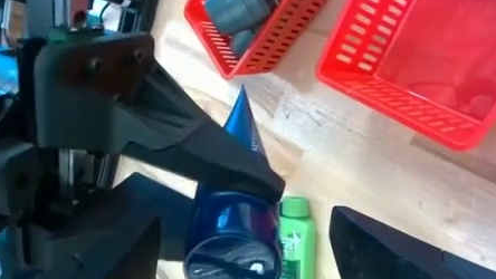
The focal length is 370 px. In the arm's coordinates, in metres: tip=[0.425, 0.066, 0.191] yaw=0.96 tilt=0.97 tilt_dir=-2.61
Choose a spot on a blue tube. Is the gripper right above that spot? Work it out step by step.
Blue tube: pixel (234, 256)
Where the gripper would land: (252, 227)
Gap right in the image ≈ -0.001 m
Gap up in the image ≈ -0.008 m
Image right, in the arm's axes = (cos(yaw), sin(yaw)) = (cos(0.96), sin(0.96)) = (0.574, 0.819)
Image up, in the arm's axes = (-sin(yaw), cos(yaw)) = (-0.819, 0.574)
Move = gap right × image right + gap up × image up = -0.001 × (0.574, 0.819) + (-0.008) × (-0.819, 0.574) = (0.006, -0.005) m
Target = tip + move = (0.425, 0.066) + (0.006, -0.005) = (0.431, 0.061) m
Distance to move = √(0.006² + (-0.005)²) = 0.008 m
Lined up (within 0.02 m)? 0.008 < 0.02, so yes
